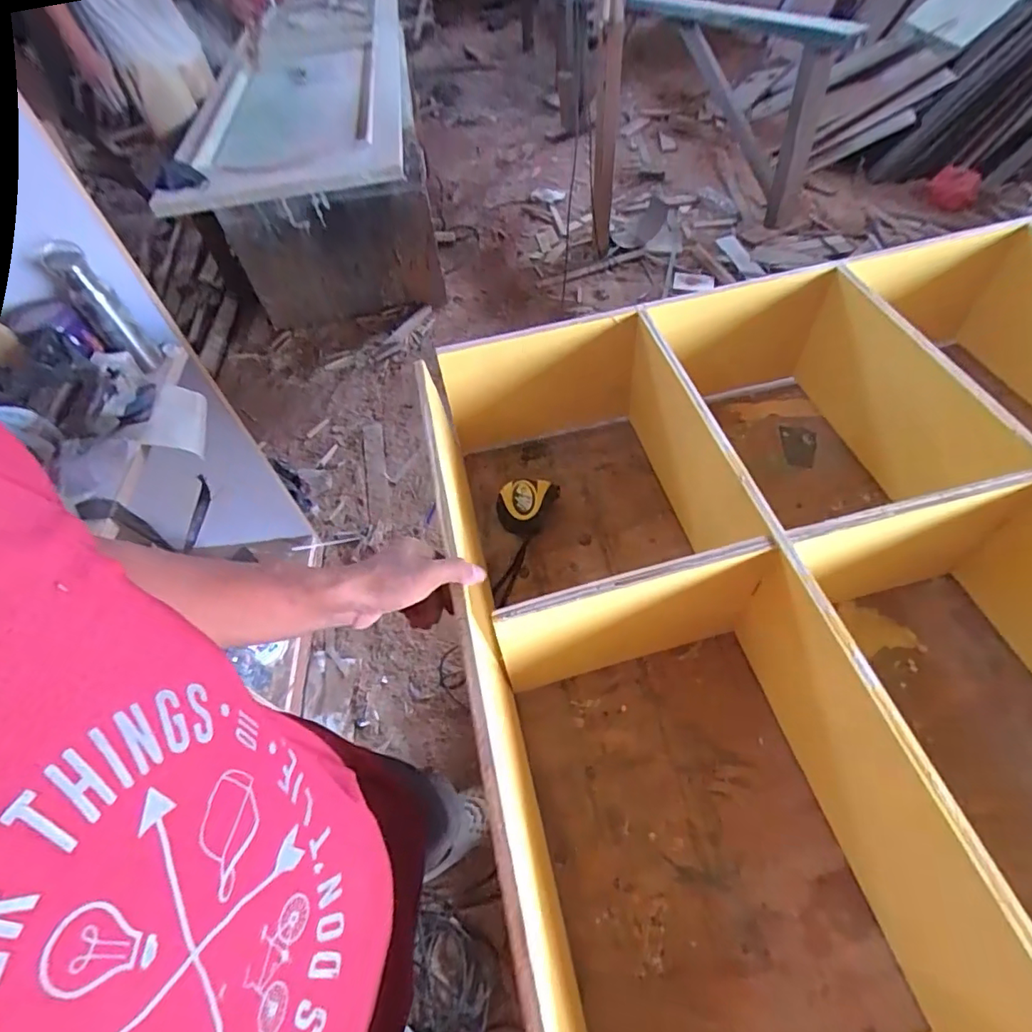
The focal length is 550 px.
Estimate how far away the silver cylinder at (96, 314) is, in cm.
102.7
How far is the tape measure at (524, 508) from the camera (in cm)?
78.7
